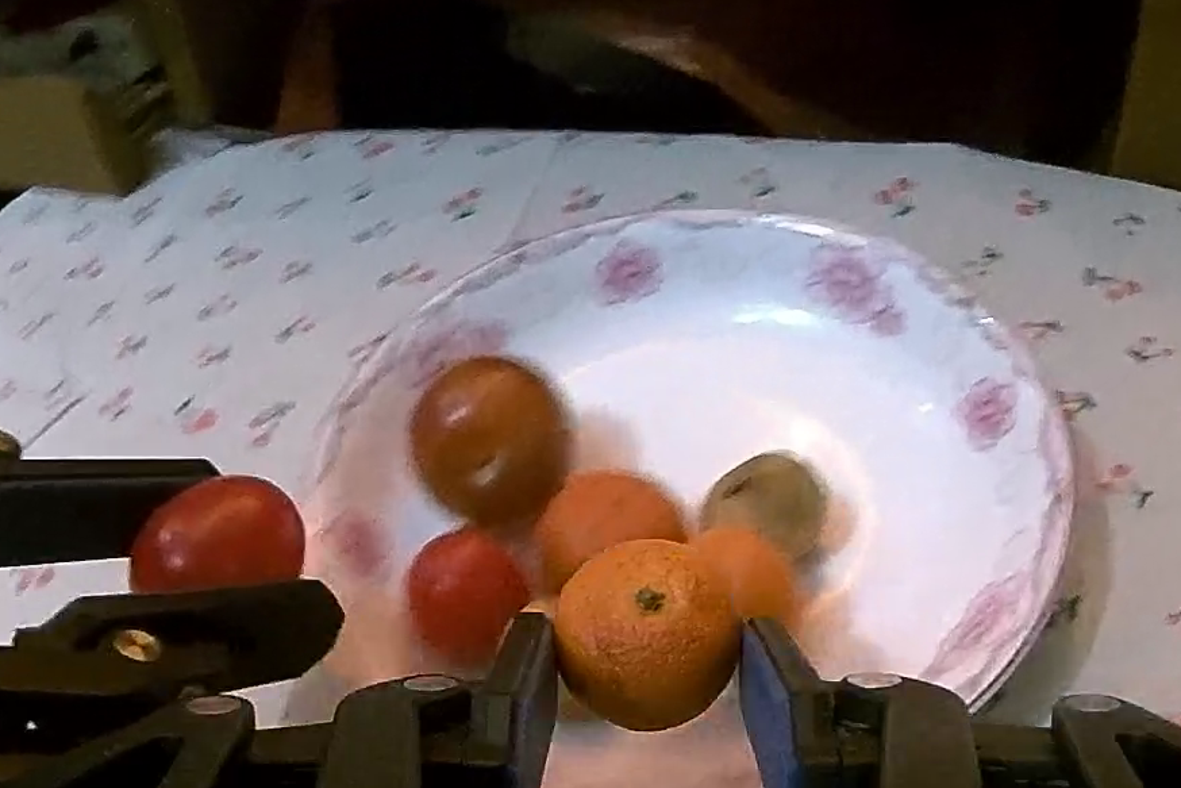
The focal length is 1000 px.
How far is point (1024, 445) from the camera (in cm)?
22.1
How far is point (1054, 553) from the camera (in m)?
0.193
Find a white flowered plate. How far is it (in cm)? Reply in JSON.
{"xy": [696, 343], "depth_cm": 28.4}
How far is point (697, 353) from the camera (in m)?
0.282
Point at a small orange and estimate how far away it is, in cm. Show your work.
Location: (643, 618)
Endpoints: (580, 569), (712, 701)
Apparent span = √((712 - 580)² + (701 - 569)²) = 187 px
Actual span ≈ 2.7 cm
Depth = focal length · actual span / apparent span = 1000 · 2.7 / 187 = 14.4 cm
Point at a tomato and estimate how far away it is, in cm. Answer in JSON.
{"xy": [230, 527], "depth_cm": 16.1}
